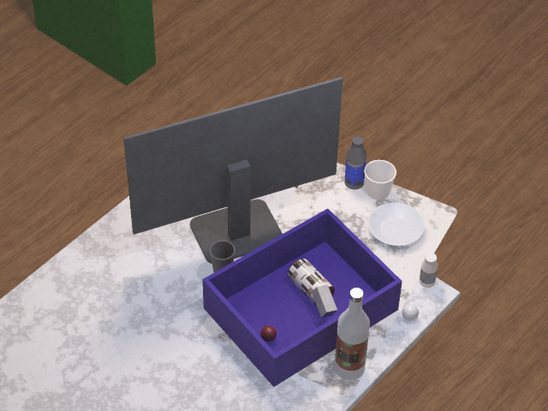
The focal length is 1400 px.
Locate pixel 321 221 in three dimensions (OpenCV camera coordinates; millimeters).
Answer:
(124, 41, 3672)

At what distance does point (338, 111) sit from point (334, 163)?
0.637 feet

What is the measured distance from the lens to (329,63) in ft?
18.333

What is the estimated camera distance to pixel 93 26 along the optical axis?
5383 mm

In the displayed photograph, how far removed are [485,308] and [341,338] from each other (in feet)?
5.062

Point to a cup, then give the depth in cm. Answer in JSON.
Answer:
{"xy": [222, 254], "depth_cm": 364.8}

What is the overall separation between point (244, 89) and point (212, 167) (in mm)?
1979

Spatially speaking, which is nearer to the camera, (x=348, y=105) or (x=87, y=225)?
(x=87, y=225)

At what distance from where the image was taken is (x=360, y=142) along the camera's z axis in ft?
12.359

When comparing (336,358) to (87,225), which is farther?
(87,225)

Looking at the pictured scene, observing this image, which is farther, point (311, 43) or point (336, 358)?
point (311, 43)

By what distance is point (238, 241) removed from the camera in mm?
3738

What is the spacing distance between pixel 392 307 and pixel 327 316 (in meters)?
0.177

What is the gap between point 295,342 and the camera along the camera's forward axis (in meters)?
3.387

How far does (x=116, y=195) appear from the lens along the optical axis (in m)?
5.109

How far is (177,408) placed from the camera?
3402 millimetres

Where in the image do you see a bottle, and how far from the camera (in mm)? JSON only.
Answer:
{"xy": [355, 164], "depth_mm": 3804}

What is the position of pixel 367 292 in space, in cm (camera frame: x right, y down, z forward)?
(24.3, 22.5, 364.0)

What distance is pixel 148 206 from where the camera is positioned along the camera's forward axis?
139.77 inches
